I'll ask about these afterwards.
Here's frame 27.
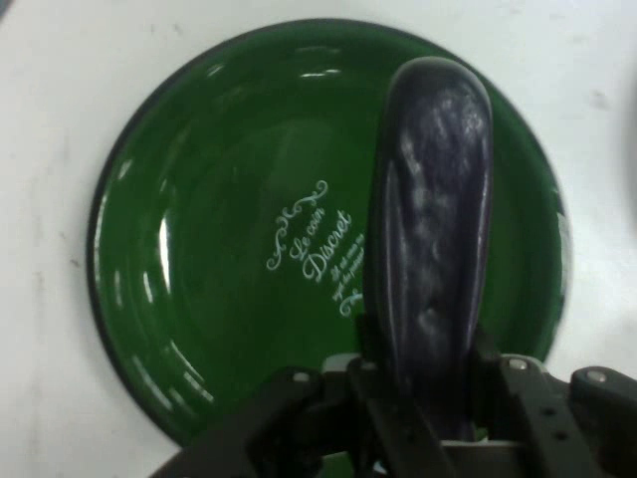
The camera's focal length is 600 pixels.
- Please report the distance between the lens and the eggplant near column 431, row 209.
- The distance between the lens and the eggplant near column 431, row 209 is 6.1 in.
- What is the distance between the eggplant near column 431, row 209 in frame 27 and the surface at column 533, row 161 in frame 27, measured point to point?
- The distance separating the eggplant near column 431, row 209 in frame 27 and the surface at column 533, row 161 in frame 27 is roughly 6.0 in.
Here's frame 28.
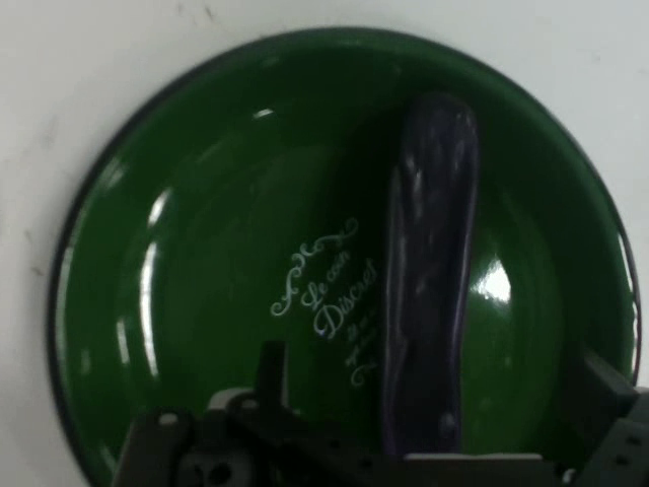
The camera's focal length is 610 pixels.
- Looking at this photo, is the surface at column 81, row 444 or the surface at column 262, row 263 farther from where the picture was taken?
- Between the surface at column 81, row 444 and the surface at column 262, row 263, the one lying at greater depth is the surface at column 262, row 263.
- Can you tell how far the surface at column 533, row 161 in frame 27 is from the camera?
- The surface at column 533, row 161 in frame 27 has a depth from the camera of 11.3 in.
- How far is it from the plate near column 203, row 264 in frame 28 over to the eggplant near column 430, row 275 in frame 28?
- Measured in 3D, the distance from the plate near column 203, row 264 in frame 28 to the eggplant near column 430, row 275 in frame 28 is 3.7 in.
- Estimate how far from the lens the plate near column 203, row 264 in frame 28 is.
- The estimated depth of the plate near column 203, row 264 in frame 28 from the camera is 10.1 in.
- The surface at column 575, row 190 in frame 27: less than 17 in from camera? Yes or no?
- Yes
